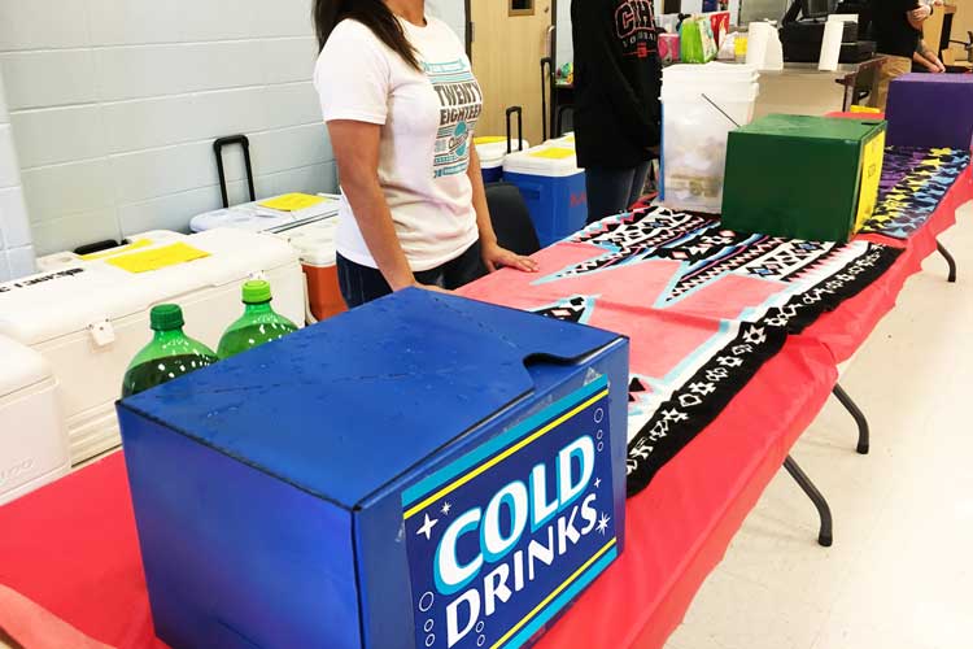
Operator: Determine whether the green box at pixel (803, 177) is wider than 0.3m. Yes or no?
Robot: yes
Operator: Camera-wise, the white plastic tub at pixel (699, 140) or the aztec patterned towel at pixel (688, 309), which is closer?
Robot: the aztec patterned towel
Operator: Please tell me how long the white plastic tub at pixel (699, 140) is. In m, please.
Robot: about 0.38m
